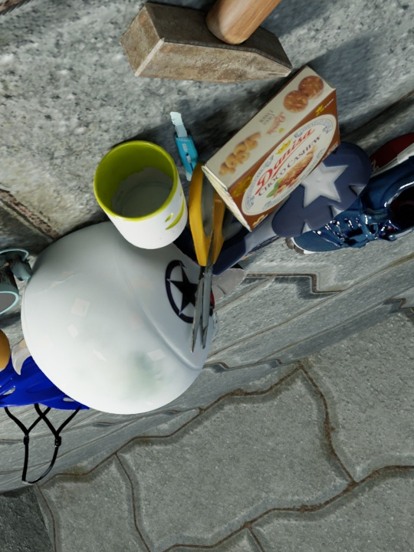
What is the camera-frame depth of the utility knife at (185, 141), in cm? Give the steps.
Edges: (171, 111), (191, 177)
Actual size across the view ≈ 7.2 cm
Apparent size = √((191 - 171)² + (177 - 111)²) = 69 px
Focal length ≈ 700 px
Depth = focal length × actual size / apparent size = 700 × 7.2 / 69 = 73.0 cm
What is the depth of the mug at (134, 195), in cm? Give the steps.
Edges: (141, 140), (142, 248)
Actual size across the view ≈ 11.1 cm
Apparent size = √((142 - 141)² + (248 - 140)²) = 108 px
Depth = focal length × actual size / apparent size = 700 × 11.1 / 108 = 71.9 cm
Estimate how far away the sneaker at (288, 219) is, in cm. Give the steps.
Edges: (193, 258), (368, 158)
Actual size across the view ≈ 26.3 cm
Apparent size = √((368 - 193)² + (258 - 158)²) = 202 px
Depth = focal length × actual size / apparent size = 700 × 26.3 / 202 = 91.1 cm
